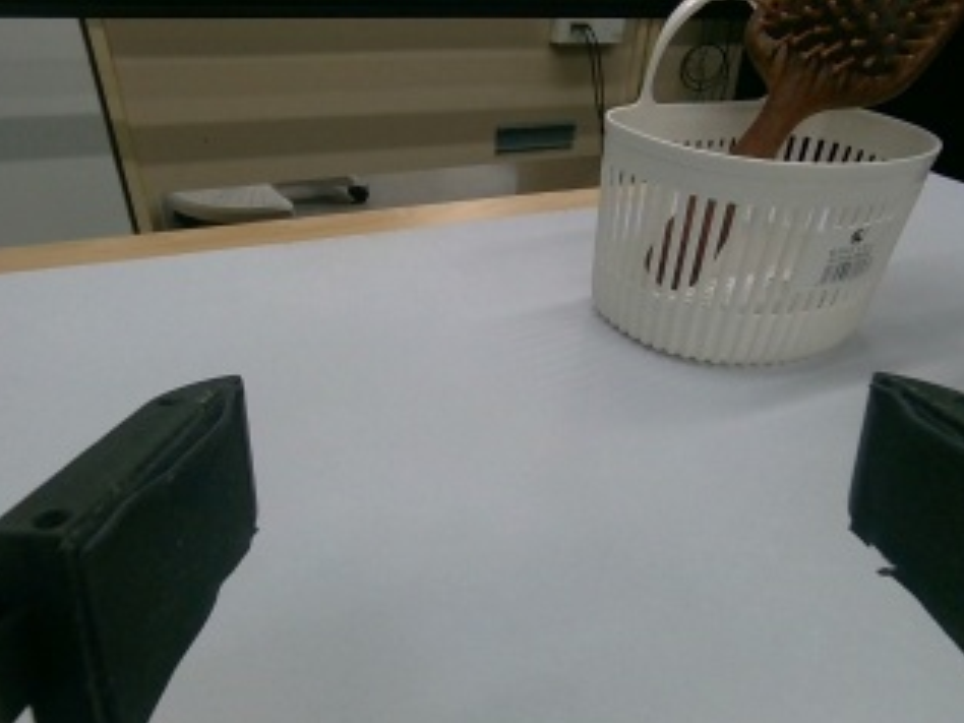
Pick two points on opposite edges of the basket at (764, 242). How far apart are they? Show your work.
Actual size ~ 14.7 cm
Edges: (607, 127), (871, 291)
Size in pixels = sqrt((871 - 607)**2 + (291 - 127)**2) = 311 px
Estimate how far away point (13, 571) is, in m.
0.06
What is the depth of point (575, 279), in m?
0.40
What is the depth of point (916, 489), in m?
0.08
